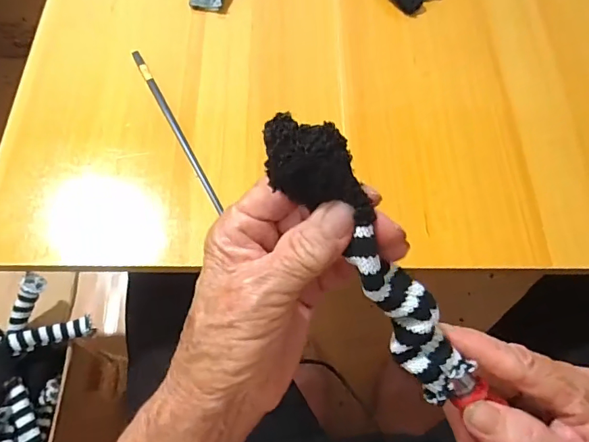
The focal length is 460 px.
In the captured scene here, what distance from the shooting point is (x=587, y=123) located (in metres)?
0.415

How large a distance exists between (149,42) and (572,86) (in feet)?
1.343

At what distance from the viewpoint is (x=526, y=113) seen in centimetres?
42.3

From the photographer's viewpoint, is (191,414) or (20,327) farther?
(20,327)

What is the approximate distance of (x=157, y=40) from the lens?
45.3 cm

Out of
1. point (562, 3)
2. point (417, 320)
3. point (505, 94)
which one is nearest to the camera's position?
point (417, 320)

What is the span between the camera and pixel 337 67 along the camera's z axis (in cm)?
44.4

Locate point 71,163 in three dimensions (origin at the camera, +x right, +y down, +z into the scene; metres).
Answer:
(-0.189, -0.049, 0.392)

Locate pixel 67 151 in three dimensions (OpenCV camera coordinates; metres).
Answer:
(-0.194, -0.059, 0.395)

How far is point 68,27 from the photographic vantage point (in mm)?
452

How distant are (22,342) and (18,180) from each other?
26.4 centimetres

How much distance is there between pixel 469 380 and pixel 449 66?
319mm

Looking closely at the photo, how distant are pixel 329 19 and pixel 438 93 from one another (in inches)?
5.46

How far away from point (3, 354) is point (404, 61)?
21.65 inches

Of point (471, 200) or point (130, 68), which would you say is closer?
point (471, 200)

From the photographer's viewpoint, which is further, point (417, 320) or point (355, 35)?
point (355, 35)

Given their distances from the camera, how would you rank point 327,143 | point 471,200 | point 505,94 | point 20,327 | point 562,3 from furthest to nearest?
1. point 20,327
2. point 562,3
3. point 505,94
4. point 471,200
5. point 327,143

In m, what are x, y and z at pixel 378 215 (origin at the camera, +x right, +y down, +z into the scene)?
(0.036, -0.002, 0.197)

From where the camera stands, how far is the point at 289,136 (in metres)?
0.191

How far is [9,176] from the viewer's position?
0.382 meters

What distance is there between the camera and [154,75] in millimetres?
434

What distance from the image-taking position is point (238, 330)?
192mm

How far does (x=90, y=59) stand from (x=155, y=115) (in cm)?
9.1
